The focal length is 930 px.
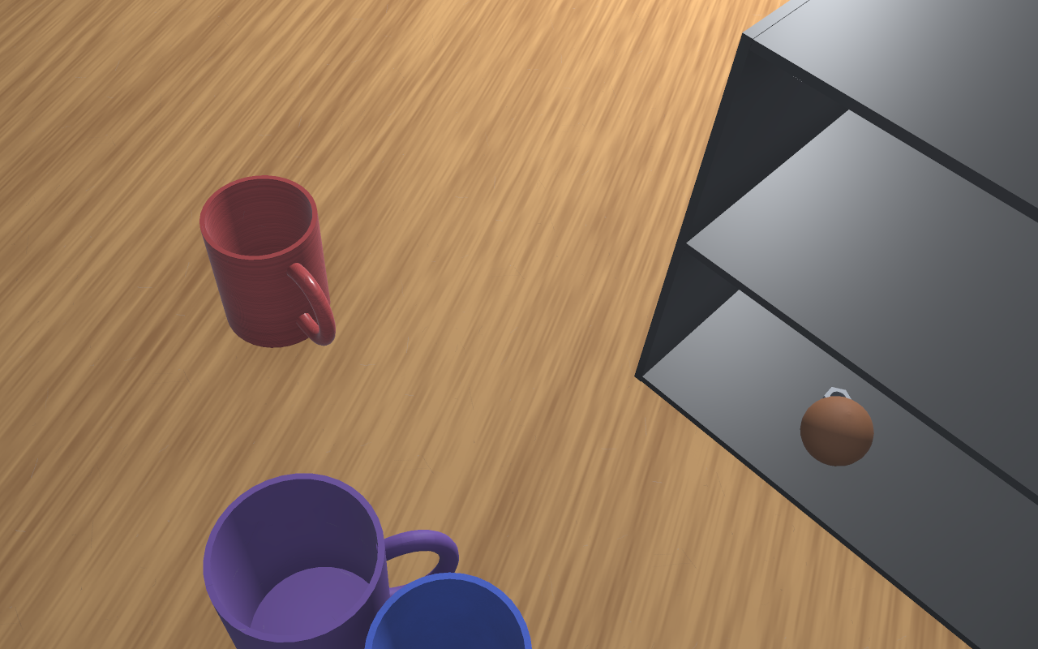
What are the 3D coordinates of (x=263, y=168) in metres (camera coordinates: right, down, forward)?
(-0.193, -0.118, 0.706)

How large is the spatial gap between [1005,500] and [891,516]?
7.6cm

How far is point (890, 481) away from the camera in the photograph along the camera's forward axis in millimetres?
578

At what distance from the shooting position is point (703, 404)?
0.602m

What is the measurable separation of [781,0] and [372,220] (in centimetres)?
47.3

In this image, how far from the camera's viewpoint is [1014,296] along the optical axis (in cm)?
50.0

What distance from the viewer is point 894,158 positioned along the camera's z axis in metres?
0.559

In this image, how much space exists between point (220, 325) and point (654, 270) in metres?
0.304

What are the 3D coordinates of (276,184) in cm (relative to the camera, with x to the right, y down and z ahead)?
(-15.1, -8.7, 58.1)

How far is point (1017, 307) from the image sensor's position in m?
0.496

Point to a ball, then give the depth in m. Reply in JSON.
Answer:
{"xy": [837, 431], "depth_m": 0.552}

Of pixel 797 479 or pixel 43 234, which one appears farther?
pixel 43 234

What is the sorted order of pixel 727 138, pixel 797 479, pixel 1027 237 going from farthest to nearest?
1. pixel 797 479
2. pixel 1027 237
3. pixel 727 138

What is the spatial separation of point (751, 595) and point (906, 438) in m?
0.155

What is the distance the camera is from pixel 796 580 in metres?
0.541

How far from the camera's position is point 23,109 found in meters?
0.725

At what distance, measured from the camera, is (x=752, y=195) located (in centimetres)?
53.2

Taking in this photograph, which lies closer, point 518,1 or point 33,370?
point 33,370
